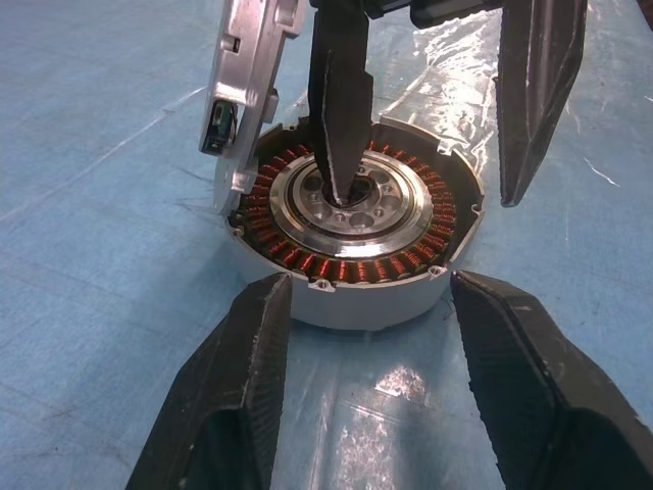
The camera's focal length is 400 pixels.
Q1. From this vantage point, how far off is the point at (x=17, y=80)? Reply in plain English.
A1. The z-distance from the camera to the point at (x=17, y=80) is 24.4 cm.

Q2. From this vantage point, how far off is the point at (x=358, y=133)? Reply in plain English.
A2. The z-distance from the camera to the point at (x=358, y=133) is 14.6 cm.

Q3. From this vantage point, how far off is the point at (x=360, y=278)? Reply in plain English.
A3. The z-distance from the camera to the point at (x=360, y=278) is 13.0 cm.

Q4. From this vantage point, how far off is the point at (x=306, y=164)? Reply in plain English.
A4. The z-distance from the camera to the point at (x=306, y=164) is 15.9 cm.

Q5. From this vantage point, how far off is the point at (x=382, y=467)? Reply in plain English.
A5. The z-distance from the camera to the point at (x=382, y=467) is 10.9 cm.

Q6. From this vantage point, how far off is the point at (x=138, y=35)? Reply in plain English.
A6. The z-distance from the camera to the point at (x=138, y=35) is 29.4 cm.

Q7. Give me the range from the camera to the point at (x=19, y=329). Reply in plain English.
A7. The camera sees the point at (x=19, y=329) at a depth of 13.4 cm.

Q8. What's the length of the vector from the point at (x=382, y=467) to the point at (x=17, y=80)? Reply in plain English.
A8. The 3D distance between the point at (x=382, y=467) and the point at (x=17, y=80) comes to 29.8 cm.

